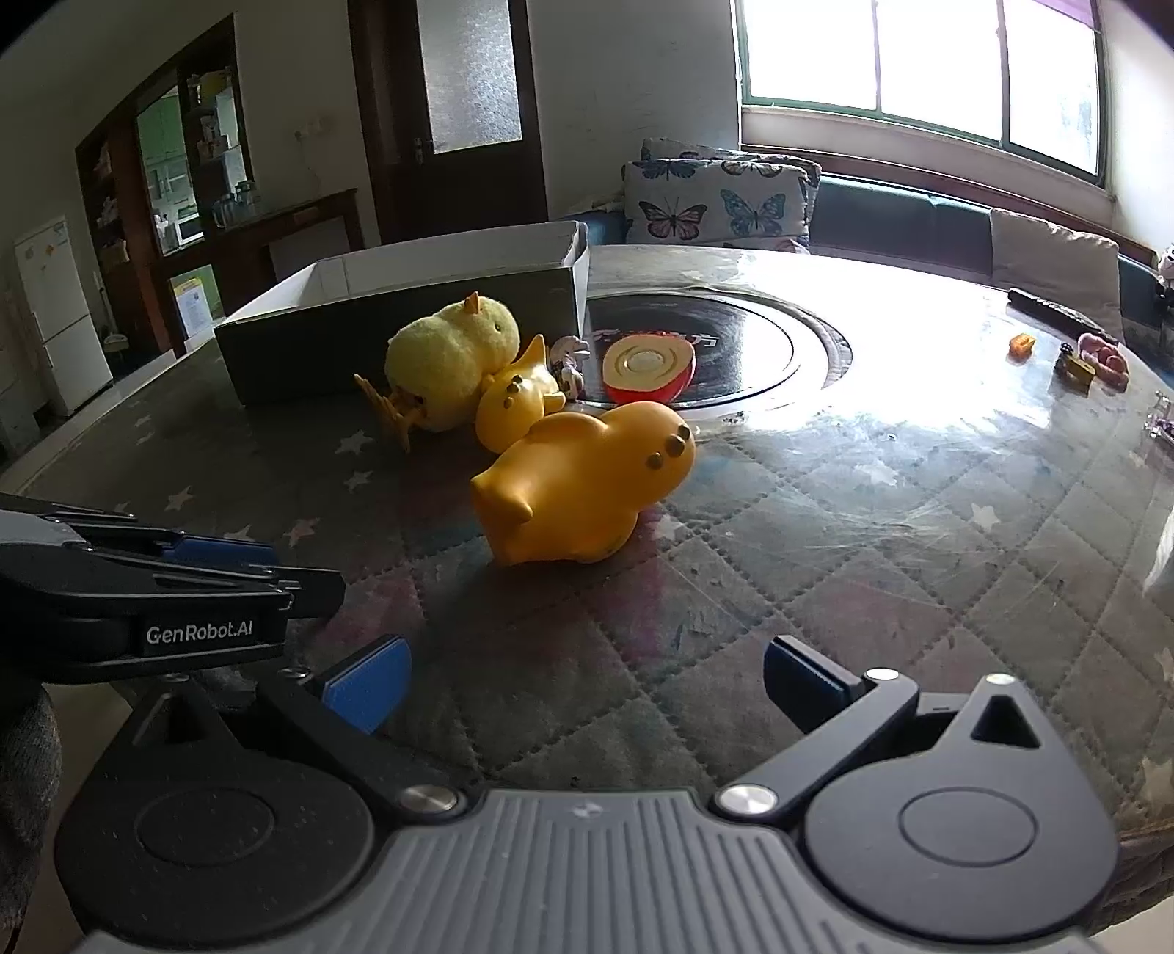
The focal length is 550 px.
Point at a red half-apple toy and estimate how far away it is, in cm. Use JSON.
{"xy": [642, 365], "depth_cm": 30.1}
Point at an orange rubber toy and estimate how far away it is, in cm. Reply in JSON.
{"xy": [569, 492], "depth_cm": 19.0}
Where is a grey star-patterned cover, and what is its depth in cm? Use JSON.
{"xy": [943, 541], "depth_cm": 20.1}
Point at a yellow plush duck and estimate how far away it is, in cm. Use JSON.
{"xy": [446, 356], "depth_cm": 25.3}
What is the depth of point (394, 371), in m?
0.263
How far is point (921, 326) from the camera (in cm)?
40.8
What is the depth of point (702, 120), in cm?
161.6
